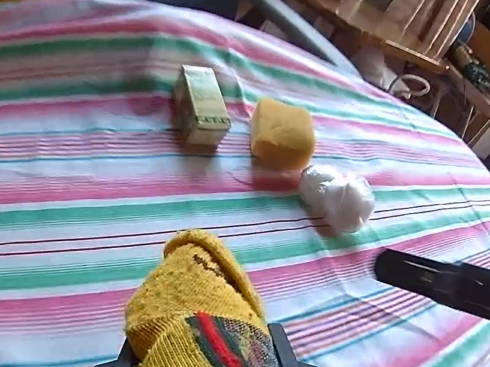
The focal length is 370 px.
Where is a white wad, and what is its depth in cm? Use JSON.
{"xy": [336, 195], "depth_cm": 29.1}
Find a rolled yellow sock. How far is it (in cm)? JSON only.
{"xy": [202, 357], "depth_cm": 8.5}
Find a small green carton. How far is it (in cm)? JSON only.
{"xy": [204, 114], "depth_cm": 28.9}
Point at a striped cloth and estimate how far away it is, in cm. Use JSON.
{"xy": [3, 188], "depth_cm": 22.6}
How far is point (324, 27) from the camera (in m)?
0.844
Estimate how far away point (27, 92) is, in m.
0.282
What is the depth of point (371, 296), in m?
0.274
